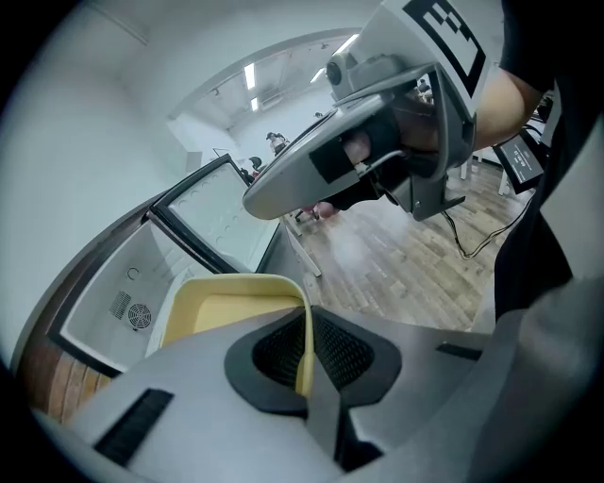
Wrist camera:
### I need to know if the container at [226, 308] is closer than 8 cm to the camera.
no

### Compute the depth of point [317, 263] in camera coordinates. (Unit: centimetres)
About 155.3 cm from the camera.

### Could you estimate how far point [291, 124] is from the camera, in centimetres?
Approximately 367.3 cm.

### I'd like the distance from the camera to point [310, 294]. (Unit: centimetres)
I'd say 131.9 cm.

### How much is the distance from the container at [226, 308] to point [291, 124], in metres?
About 5.088 m apart.

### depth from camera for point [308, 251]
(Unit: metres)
Estimated at 1.762 m.

